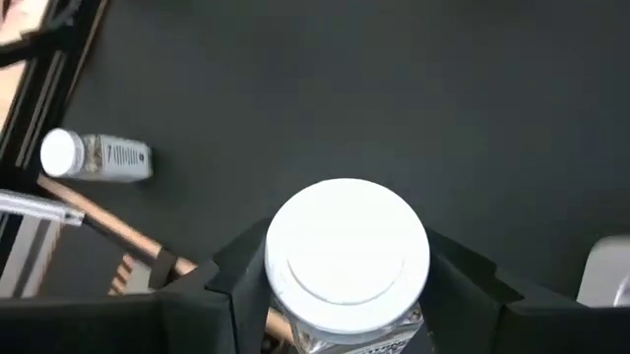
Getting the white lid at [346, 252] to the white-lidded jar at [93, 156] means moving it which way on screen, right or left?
left
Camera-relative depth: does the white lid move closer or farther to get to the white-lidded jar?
farther
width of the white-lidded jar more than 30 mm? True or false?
true
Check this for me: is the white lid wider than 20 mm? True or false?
true
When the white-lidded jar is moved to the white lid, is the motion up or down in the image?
down
